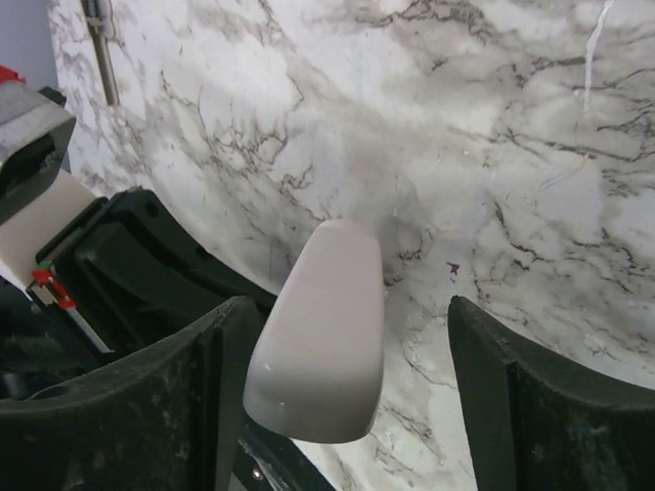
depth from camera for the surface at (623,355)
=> ~0.146 metres
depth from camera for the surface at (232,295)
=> ~0.225 metres
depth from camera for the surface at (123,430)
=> ~0.071 metres
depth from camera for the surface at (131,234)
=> ~0.202 metres
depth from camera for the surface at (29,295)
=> ~0.183 metres
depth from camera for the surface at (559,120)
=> ~0.143 metres
